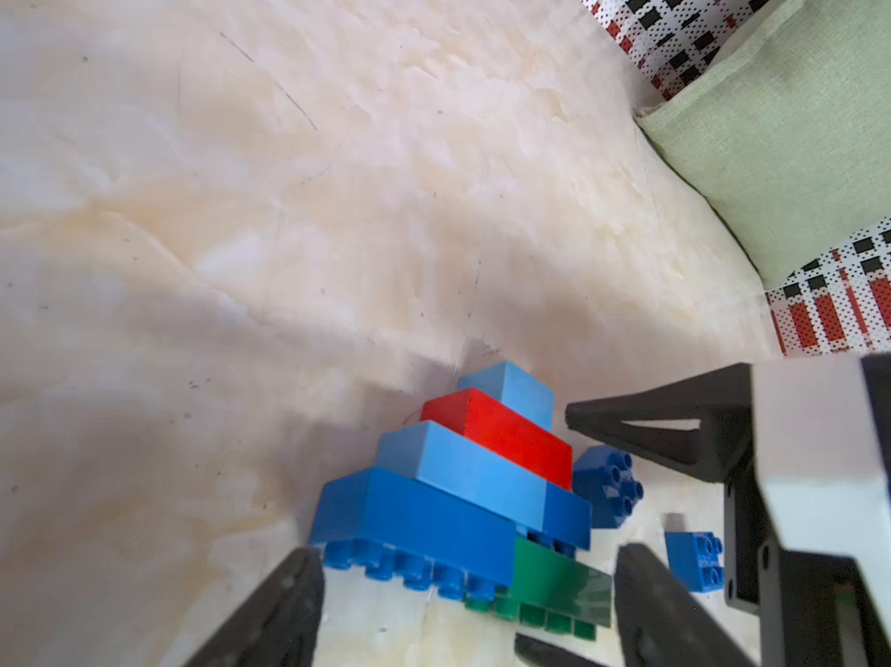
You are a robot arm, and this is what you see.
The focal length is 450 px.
### Estimate the distance from the camera to the loose blue square brick at (605, 483). Reply in plain English.
Seen from the camera, the loose blue square brick at (605, 483) lies at a depth of 226 millimetres.

### How far do I shift left or right to line up with the loose blue square brick at (605, 483)? Reply in plain English.
For the fingers to line up with the loose blue square brick at (605, 483), the hand should shift 70 millimetres right.

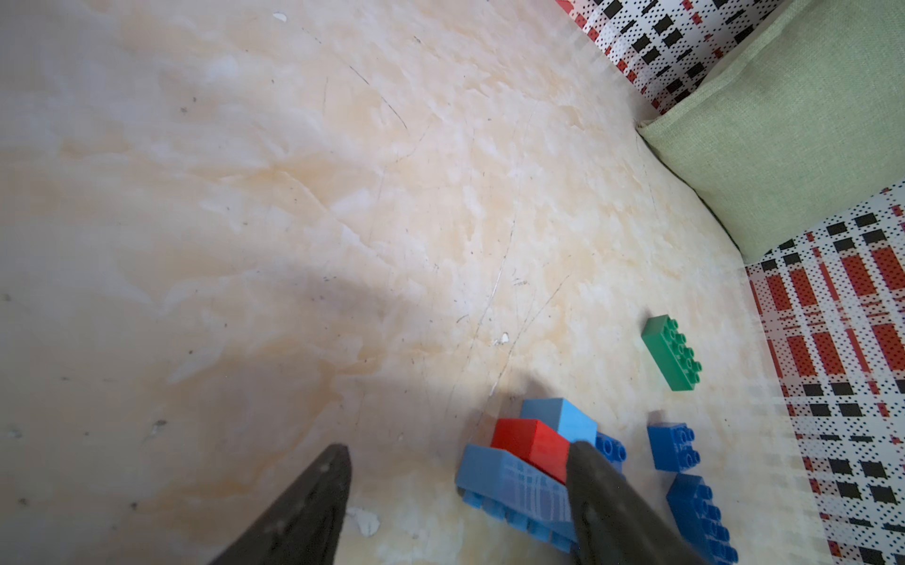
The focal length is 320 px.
### Estimate the distance from the camera to the long dark-blue brick at (701, 519). Reply in plain English.
Seen from the camera, the long dark-blue brick at (701, 519) lies at a depth of 248 millimetres.

### How far do I shift left or right to line up with the long dark-blue brick at (701, 519)? Reply in plain English.
For the fingers to line up with the long dark-blue brick at (701, 519), the hand should shift 191 millimetres right.

